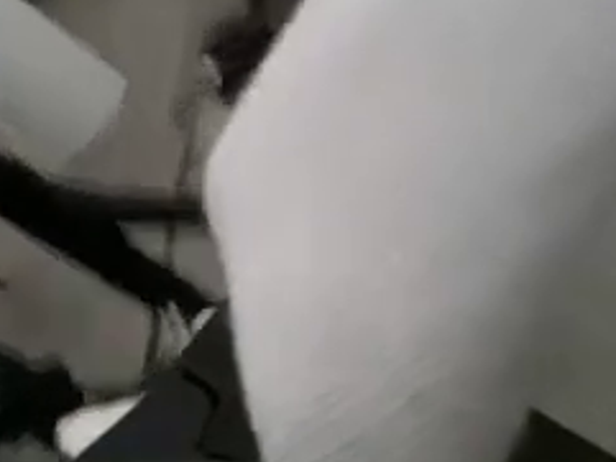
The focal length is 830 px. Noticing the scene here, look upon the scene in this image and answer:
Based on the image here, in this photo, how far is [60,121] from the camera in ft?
13.383

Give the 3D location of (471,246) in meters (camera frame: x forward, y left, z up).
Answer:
(0.073, -0.014, -0.001)

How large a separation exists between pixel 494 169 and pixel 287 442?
2.9 centimetres

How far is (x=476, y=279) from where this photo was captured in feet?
0.238

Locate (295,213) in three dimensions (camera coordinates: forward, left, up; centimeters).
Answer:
(8.1, 0.1, 0.2)

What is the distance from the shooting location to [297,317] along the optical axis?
7.7 centimetres

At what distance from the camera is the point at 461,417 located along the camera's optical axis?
0.223ft

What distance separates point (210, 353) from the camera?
3.14 inches

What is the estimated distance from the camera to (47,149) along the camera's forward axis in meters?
4.059

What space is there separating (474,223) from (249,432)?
2.6 centimetres

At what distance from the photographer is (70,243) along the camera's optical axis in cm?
63.9

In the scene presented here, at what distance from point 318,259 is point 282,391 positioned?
0.043 ft

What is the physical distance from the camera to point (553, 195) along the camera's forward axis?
74 millimetres

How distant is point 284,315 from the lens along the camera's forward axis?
3.09 inches

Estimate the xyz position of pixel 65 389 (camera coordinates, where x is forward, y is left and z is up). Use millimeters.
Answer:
(808, 238, -154)
